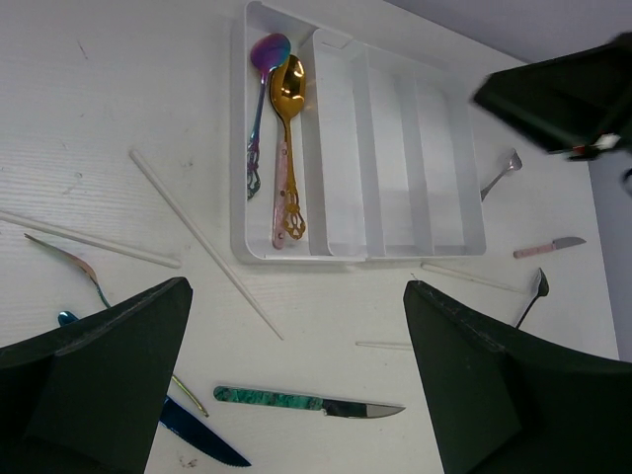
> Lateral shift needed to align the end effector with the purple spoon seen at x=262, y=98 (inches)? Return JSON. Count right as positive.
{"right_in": -1.9}
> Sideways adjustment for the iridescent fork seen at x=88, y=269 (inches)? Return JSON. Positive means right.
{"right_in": -7.1}
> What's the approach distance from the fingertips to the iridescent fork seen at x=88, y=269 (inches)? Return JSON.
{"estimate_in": 4.0}
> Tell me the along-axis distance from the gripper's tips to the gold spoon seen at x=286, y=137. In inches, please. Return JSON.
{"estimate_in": 10.7}
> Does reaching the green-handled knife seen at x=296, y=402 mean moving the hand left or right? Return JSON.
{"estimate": "left"}
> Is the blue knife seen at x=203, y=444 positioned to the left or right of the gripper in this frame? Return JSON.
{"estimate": "left"}
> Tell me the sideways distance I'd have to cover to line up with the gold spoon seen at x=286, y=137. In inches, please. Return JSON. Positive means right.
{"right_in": -0.9}
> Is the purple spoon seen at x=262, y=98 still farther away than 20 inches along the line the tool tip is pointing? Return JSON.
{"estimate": false}
